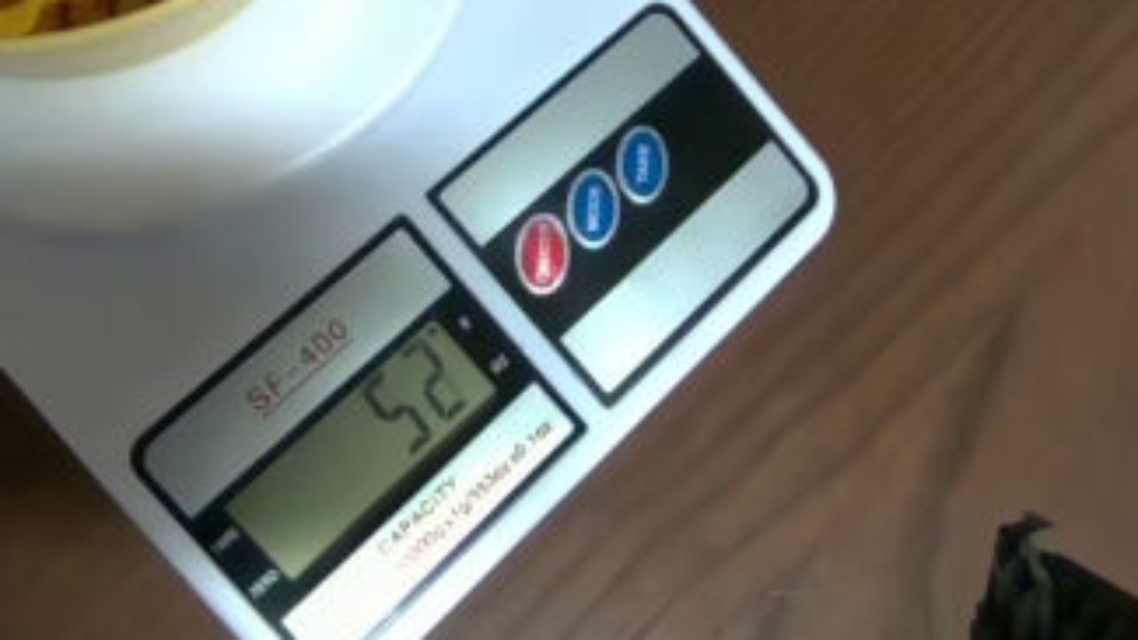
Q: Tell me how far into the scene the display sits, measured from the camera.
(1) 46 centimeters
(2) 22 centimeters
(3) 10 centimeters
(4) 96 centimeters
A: (2)
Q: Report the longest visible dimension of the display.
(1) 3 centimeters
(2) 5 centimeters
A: (2)
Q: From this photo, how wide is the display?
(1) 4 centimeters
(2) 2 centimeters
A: (2)
